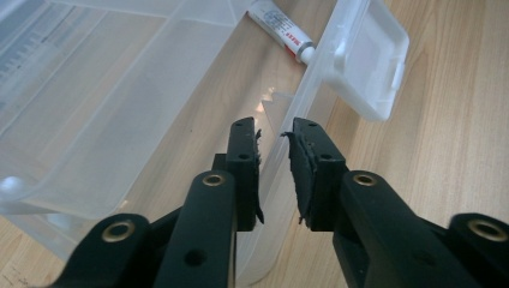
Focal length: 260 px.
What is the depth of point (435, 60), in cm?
22.0
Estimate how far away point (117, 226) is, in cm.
6.1
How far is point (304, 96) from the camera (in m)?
0.121
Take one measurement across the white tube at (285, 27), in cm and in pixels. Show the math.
Physical size ≈ 2.1 cm
Edge pixels: (275, 38), (291, 22)
Apparent size = √((291 − 275)² + (38 − 22)²) = 23 px
